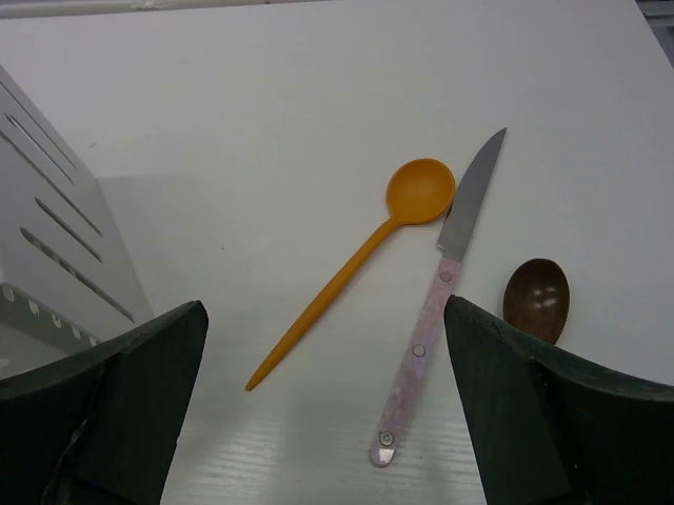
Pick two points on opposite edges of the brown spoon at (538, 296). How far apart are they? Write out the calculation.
Physical size ≈ 3.0 cm
Endpoints: (508, 284), (567, 308)
Size in pixels = √((567 - 508)² + (308 - 284)²) = 64 px
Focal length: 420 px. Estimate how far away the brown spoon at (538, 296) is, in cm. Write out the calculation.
Depth = focal length × physical size / size in pixels = 420 × 3.0 / 64 = 19.7 cm
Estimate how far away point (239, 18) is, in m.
0.399
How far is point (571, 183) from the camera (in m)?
0.267
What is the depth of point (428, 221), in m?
0.255
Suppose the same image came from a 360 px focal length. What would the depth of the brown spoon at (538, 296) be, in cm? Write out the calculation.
Depth = focal length × physical size / size in pixels = 360 × 3.0 / 64 = 16.9 cm
